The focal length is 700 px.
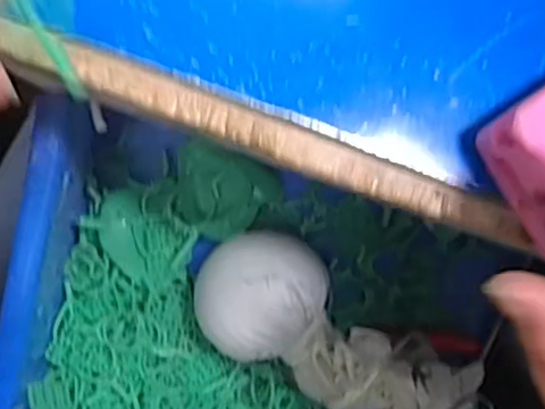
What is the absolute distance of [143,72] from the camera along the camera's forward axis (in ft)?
0.73

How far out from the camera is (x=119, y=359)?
34.8 centimetres

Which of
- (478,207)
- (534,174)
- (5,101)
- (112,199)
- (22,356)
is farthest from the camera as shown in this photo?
(112,199)

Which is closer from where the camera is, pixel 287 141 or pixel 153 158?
pixel 287 141

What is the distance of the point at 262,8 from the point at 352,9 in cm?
2.9

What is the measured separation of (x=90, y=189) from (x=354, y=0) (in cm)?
17.6

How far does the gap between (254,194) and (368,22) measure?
0.14m

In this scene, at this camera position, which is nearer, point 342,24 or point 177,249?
point 342,24

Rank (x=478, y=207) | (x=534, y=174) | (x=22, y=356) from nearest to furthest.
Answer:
(x=534, y=174)
(x=478, y=207)
(x=22, y=356)

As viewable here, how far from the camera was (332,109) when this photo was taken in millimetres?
228

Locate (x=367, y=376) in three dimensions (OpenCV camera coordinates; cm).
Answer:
(4.5, 8.2, 32.9)

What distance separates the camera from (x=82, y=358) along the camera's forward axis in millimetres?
346

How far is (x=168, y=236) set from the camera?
1.166 feet

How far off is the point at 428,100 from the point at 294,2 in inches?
2.10

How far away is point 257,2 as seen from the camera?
227 mm

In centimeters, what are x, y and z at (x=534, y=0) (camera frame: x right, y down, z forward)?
(8.6, -6.7, 24.2)

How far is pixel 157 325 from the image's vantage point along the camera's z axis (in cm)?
35.4

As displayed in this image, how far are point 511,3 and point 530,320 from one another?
0.11 m

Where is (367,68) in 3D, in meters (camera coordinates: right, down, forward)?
(0.030, -0.043, 0.231)

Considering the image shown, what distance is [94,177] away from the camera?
35.0 cm

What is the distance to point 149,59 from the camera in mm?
220

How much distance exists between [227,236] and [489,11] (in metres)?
0.17

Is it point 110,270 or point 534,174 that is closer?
point 534,174
